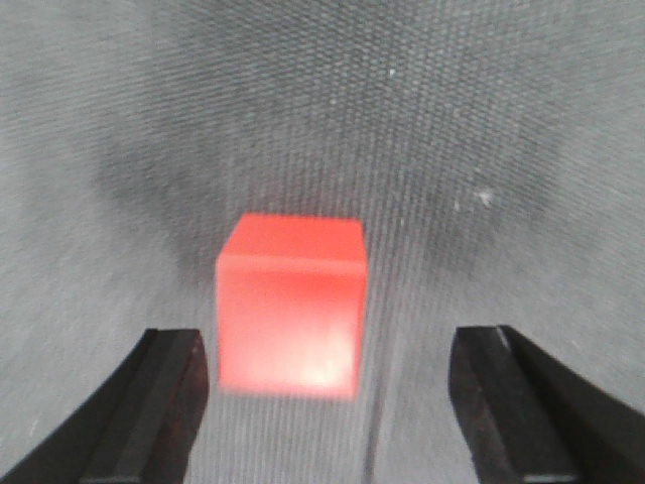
**Question:** displacement to the block, fingertip origin, gripper axes
I need it in meters. Leave out the unit. Use signs: + is right and up and forward.
**Answer:** -0.007, +0.017, -0.009

